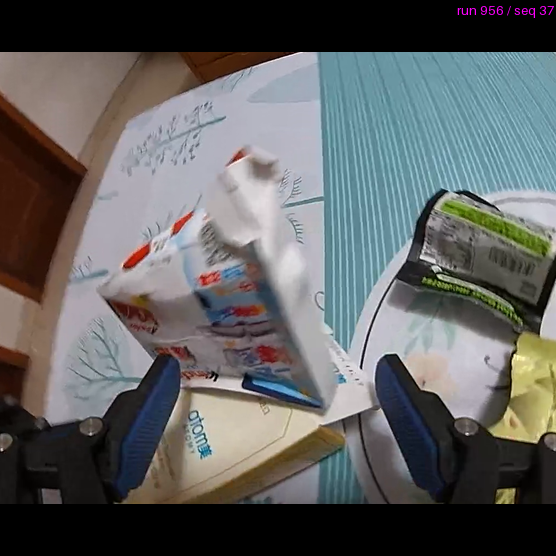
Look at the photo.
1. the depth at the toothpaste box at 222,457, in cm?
Around 12.3 centimeters
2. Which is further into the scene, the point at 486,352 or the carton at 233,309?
The point at 486,352
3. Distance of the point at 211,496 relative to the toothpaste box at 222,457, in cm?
Around 2.3 centimeters
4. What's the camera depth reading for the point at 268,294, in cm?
Around 9.7 centimeters
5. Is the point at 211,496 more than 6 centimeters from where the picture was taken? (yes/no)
Yes
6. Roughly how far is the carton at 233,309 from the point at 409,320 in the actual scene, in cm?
Around 9.4 centimeters
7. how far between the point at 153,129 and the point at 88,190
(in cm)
Around 170.5 centimeters
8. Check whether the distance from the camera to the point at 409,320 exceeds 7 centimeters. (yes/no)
Yes
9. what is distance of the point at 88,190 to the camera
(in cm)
Around 168.2 centimeters
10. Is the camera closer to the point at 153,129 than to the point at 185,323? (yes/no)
No
